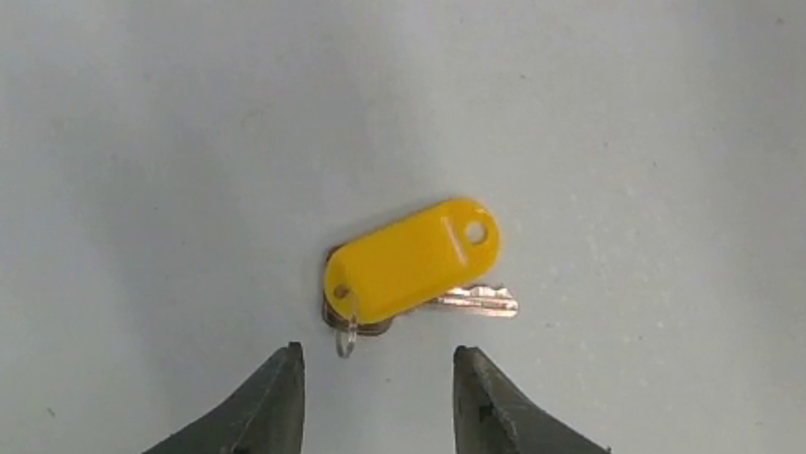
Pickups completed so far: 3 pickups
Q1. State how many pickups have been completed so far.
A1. 3 pickups

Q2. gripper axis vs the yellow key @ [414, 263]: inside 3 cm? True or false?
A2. true

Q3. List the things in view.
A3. A metal key on a ring with a yellow plastic tag, and two dark gripper fingers.

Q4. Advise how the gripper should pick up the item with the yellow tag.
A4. Grip the tag by its long edges

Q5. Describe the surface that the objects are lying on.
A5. A plain, light grey surface

